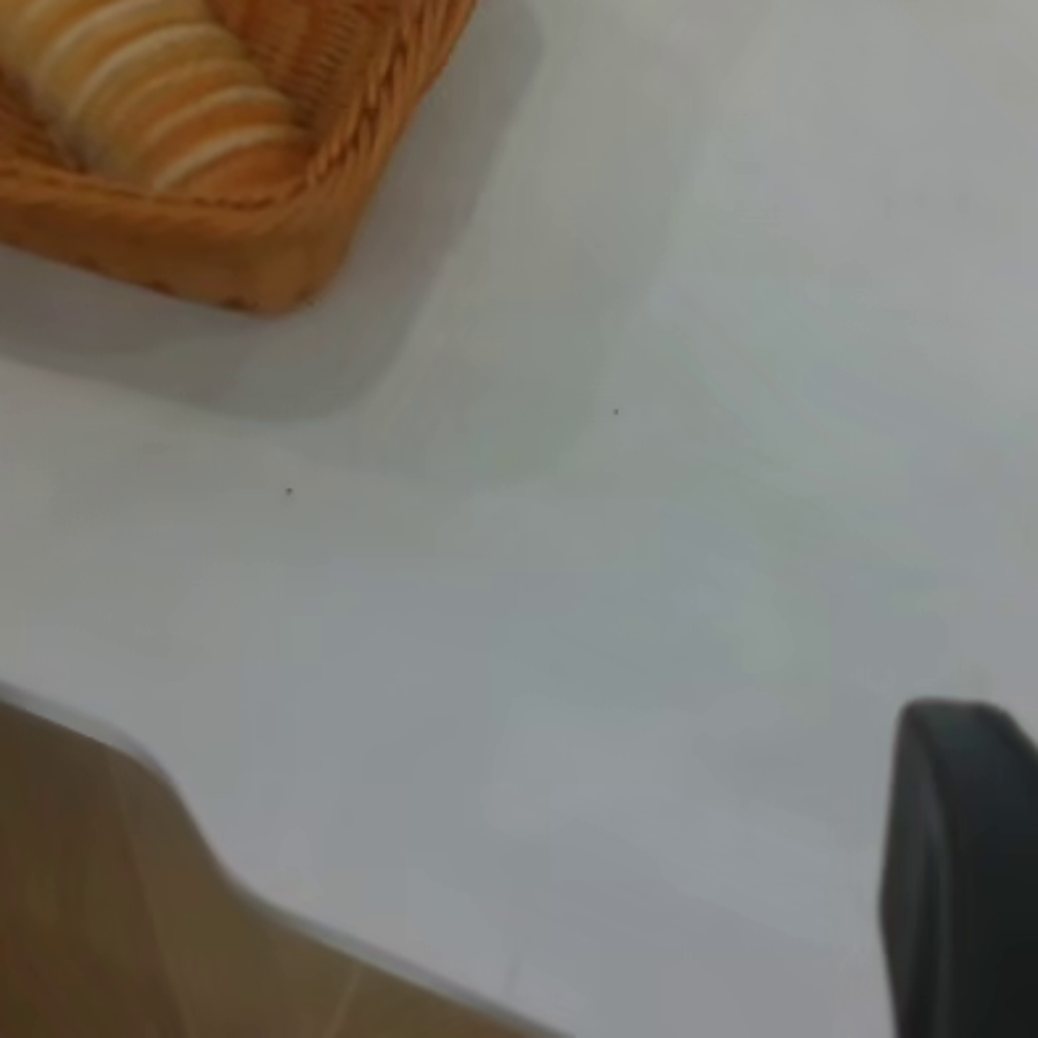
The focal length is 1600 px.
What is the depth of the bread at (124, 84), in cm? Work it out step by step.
Real size ≈ 6.1 cm
Endpoints: (59, 141), (207, 13)
Size in pixels = sqrt((207 - 59)^2 + (141 - 13)^2) = 196 px
Depth = focal length * real size / size in pixels = 1600 * 6.1 / 196 = 49.8 cm
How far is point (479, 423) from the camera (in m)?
0.489
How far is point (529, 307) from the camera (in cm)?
51.2
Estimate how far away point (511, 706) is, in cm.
44.3
